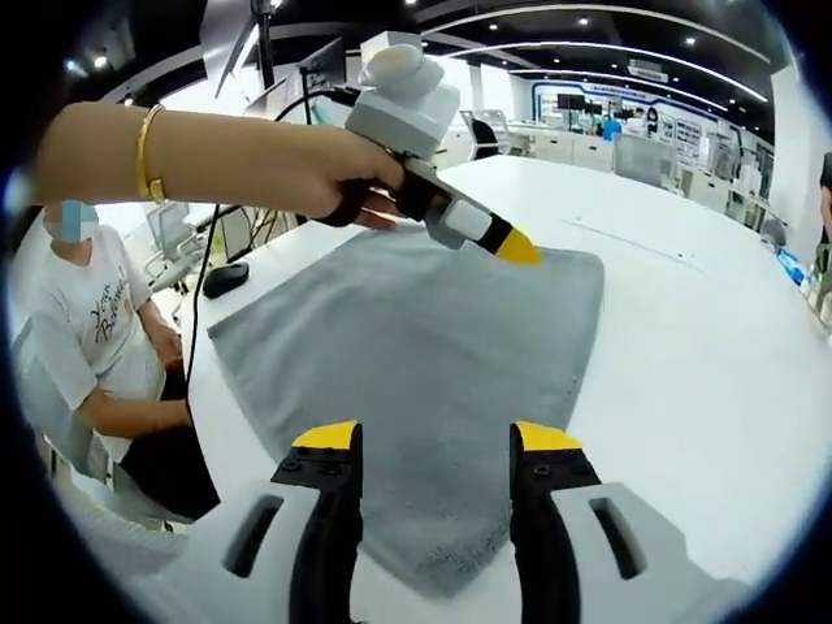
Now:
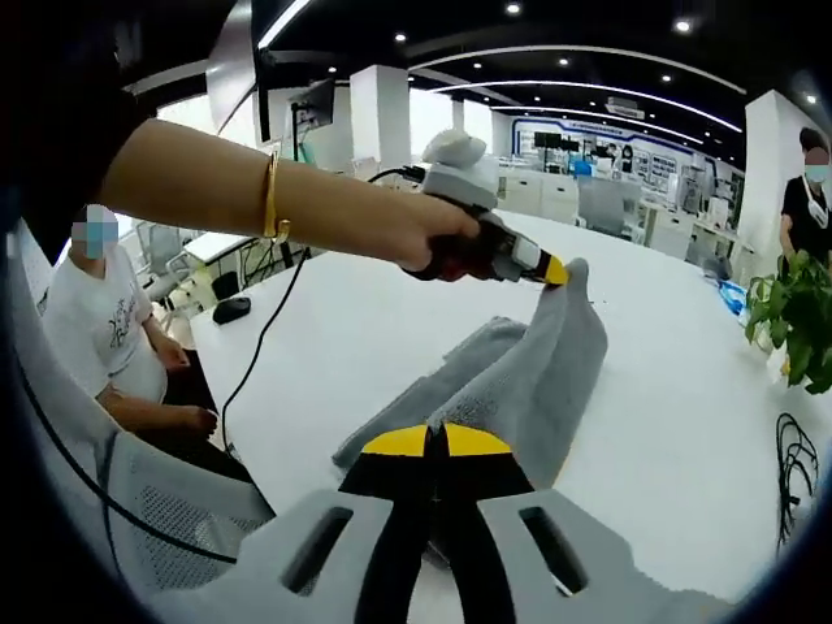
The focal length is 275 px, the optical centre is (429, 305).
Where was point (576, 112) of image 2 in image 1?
[597, 75]
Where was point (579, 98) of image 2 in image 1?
[600, 60]
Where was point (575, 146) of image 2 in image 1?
[598, 109]
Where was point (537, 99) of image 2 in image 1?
[557, 61]
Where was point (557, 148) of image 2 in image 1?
[580, 111]
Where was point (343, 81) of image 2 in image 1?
[354, 50]
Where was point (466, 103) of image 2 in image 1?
[483, 67]
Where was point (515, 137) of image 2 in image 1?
[535, 100]
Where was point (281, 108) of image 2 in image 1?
[290, 83]
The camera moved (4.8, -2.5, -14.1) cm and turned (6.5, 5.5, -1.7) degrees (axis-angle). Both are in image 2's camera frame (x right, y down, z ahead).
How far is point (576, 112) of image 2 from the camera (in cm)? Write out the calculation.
Match in image 1: (597, 75)
Lens distortion: too large to triangulate
Depth by eye ≈ 463.9 cm
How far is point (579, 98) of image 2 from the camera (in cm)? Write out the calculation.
Match in image 1: (600, 60)
Lens distortion: too large to triangulate
Depth by eye ≈ 422.7 cm
